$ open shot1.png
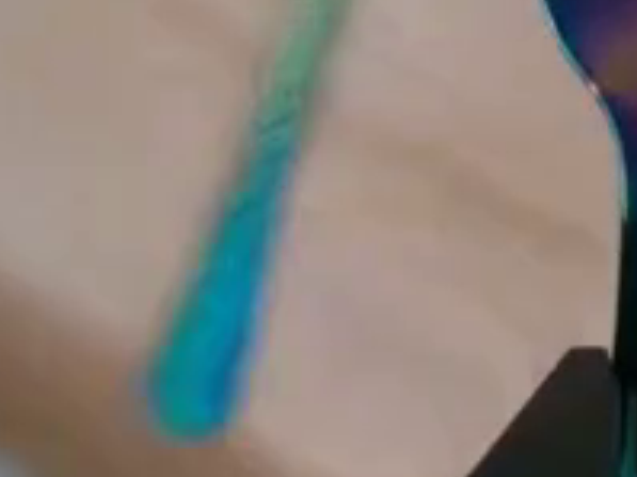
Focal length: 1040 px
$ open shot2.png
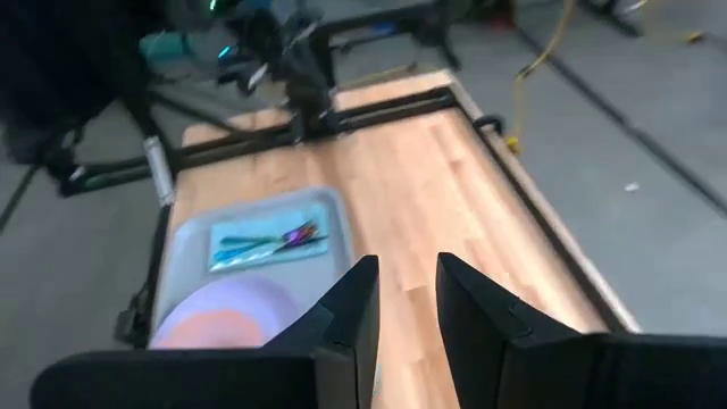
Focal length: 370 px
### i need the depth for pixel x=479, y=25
Approx. 306.8 centimetres

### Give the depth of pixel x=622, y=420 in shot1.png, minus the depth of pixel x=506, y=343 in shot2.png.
2.3 centimetres

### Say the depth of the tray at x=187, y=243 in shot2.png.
Approx. 74.5 centimetres

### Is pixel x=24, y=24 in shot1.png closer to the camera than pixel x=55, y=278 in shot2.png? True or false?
True

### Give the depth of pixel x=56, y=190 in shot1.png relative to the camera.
Approx. 22.7 centimetres

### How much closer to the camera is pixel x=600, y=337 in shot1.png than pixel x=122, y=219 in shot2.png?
183.8 centimetres

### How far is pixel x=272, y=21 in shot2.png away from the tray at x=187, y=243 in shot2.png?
Approx. 46.6 centimetres

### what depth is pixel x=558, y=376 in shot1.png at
Approx. 9.2 centimetres

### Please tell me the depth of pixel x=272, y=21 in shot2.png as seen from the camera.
Approx. 52.9 centimetres

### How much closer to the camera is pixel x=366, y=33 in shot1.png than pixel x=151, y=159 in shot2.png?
64.5 centimetres

